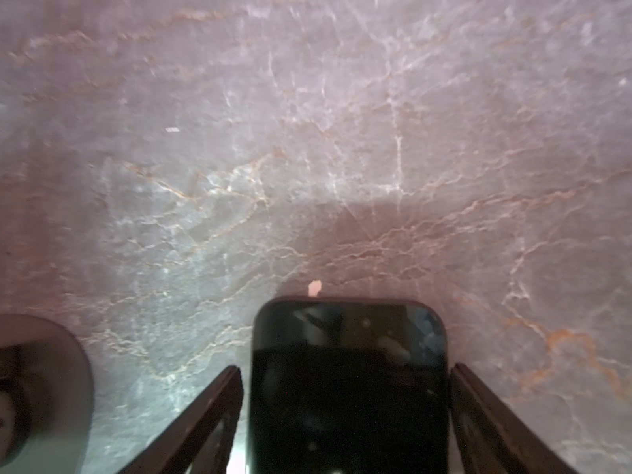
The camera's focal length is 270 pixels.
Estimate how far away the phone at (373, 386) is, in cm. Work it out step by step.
Physical size ~ 7.0 cm
Opposite edges: (251, 386), (447, 386)
Apparent size = 447 - 251 = 196 px
Depth = focal length * physical size / apparent size = 270 * 7.0 / 196 = 9.6 cm
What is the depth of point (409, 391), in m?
0.092
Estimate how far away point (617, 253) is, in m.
0.101
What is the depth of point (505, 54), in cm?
11.6
